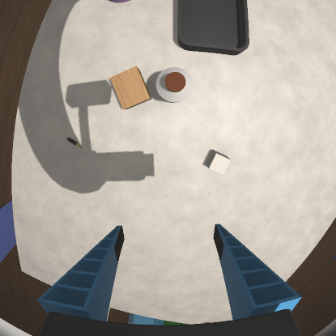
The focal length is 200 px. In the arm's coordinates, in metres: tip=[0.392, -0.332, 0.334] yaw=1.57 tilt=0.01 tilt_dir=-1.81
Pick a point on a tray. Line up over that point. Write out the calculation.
Tray: at (213, 23)
Where the gripper would land: (168, 154)
Gap right in the picture ≈ 0.096 m
Gap up in the picture ≈ 0.294 m
Picture right, in the arm's axes = (cos(yaw), sin(yaw)) = (cos(1.57), sin(1.57)) = (0.001, 1.000)
Picture up, in the arm's axes = (-sin(yaw), cos(yaw)) = (-1.000, 0.001)
Move = gap right × picture right + gap up × picture up = 0.096 × (0.001, 1.000) + 0.294 × (-1.000, 0.001) = (-0.294, 0.096) m
Target = tip + move = (0.392, -0.332) + (-0.294, 0.096) = (0.098, -0.236) m
Distance to move = √((-0.294)² + 0.096²) = 0.309 m
Lined up before the move (within 0.02 m)? 0.309 ≥ 0.02, so no
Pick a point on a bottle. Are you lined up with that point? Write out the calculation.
Bottle: at (174, 84)
Where the gripper would land: (168, 154)
Gap right in the picture ≈ 0.009 m
Gap up in the picture ≈ 0.137 m
Picture right, in the arm's axes = (cos(yaw), sin(yaw)) = (cos(1.57), sin(1.57)) = (0.001, 1.000)
Picture up, in the arm's axes = (-sin(yaw), cos(yaw)) = (-1.000, 0.001)
Move = gap right × picture right + gap up × picture up = 0.009 × (0.001, 1.000) + 0.137 × (-1.000, 0.001) = (-0.137, 0.009) m
Target = tip + move = (0.392, -0.332) + (-0.137, 0.009) = (0.255, -0.323) m
Distance to move = √((-0.137)² + 0.009²) = 0.137 m
Lined up (within 0.02 m)? 0.137 ≥ 0.02, so no
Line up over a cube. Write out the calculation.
Cube: at (218, 162)
Where the gripper would land: (168, 154)
Gap right in the picture ≈ 0.100 m
Gap up in the picture ≈ -0.006 m
Picture right, in the arm's axes = (cos(yaw), sin(yaw)) = (cos(1.57), sin(1.57)) = (0.001, 1.000)
Picture up, in the arm's axes = (-sin(yaw), cos(yaw)) = (-1.000, 0.001)
Move = gap right × picture right + gap up × picture up = 0.100 × (0.001, 1.000) + (-0.006) × (-1.000, 0.001) = (0.006, 0.100) m
Target = tip + move = (0.392, -0.332) + (0.006, 0.100) = (0.398, -0.232) m
Distance to move = √(0.006² + 0.100²) = 0.100 m
Lined up before the move (within 0.02 m)? 0.100 ≥ 0.02, so no
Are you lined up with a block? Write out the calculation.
Block: at (130, 88)
Where the gripper would land: (168, 154)
Gap right in the picture ≈ -0.069 m
Gap up in the picture ≈ 0.142 m
Picture right, in the arm's axes = (cos(yaw), sin(yaw)) = (cos(1.57), sin(1.57)) = (0.001, 1.000)
Picture up, in the arm's axes = (-sin(yaw), cos(yaw)) = (-1.000, 0.001)
Move = gap right × picture right + gap up × picture up = -0.069 × (0.001, 1.000) + 0.142 × (-1.000, 0.001) = (-0.142, -0.069) m
Target = tip + move = (0.392, -0.332) + (-0.142, -0.069) = (0.250, -0.401) m
Distance to move = √((-0.142)² + (-0.069)²) = 0.158 m
Lined up (within 0.02 m)? 0.158 ≥ 0.02, so no
